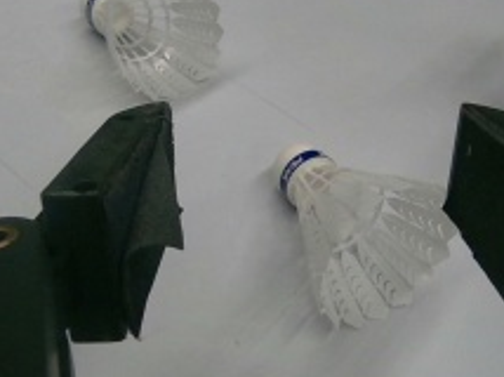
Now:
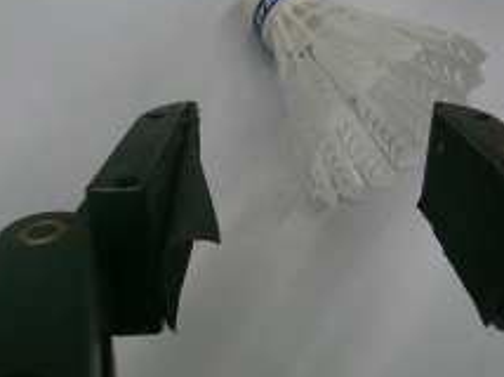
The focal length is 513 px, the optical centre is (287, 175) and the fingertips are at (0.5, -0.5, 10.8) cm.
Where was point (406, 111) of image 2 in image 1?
[399, 259]
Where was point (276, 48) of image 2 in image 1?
[298, 199]
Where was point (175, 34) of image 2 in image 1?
[215, 186]
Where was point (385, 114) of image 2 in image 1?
[381, 260]
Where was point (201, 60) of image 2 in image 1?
[233, 206]
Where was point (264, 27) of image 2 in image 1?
[290, 182]
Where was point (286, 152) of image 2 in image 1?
[298, 283]
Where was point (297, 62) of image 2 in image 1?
[315, 208]
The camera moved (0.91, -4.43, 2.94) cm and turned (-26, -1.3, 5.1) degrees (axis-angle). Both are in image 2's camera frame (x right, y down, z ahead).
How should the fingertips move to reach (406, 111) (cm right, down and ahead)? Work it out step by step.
Same point in image 1: (399, 259)
Lens distortion: small
Corrected for the turn = (399, 259) rotated by (26, 1.3, -5.1) degrees = (412, 10)
Disparity in y = 10 - 111 = -101 px
Pixels from centre = 10 - 175 = -165 px
Depth = (focal length · move down - pixels from centre · move ahead) / disparity = (513 · (-4.43) - (-165) · 2.94) / (-101) = (-2272.59 - (-485.1)) / (-101) = -1787.49 / (-101) = 17.7 cm
Right of the camera = (x - centre x) · depth / focal length = (406 - 287) · 17.7 / 513 = 4.1 cm
Down from the camera = (y - centre y) · depth / focal length = (111 - 175) · 17.7 / 513 = -2.2 cm
Offset = (right, down, depth) - fingertips = (4.1, -2.2, 17.7) - (0.5, -0.5, 10.8) = (3.6, -1.7, 6.9) cm
Would closing now pinch that exact spot? no
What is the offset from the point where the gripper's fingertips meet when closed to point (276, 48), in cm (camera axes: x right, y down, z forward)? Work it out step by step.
Same point in image 1: (298, 199)
Lens distortion: small
Corrected for the turn = (298, 199) rotated by (26, 1.3, -5.1) degrees = (302, -48)
Disparity in y = -48 - 48 = -96 px
Pixels from centre = -48 - 175 = -223 px
Depth = (focal length · move down - pixels from centre · move ahead) / disparity = (513 · (-4.43) - (-223) · 2.94) / (-96) = (-2272.59 - (-655.62)) / (-96) = -1616.97 / (-96) = 16.8 cm
Right of the camera = (x - centre x) · depth / focal length = (276 - 287) · 16.8 / 513 = -0.4 cm
Down from the camera = (y - centre y) · depth / focal length = (48 - 175) · 16.8 / 513 = -4.2 cm
Offset = (right, down, depth) - fingertips = (-0.4, -4.2, 16.8) - (0.5, -0.5, 10.8) = (-0.9, -3.7, 6.0) cm
Would closing now pinch that exact spot? no
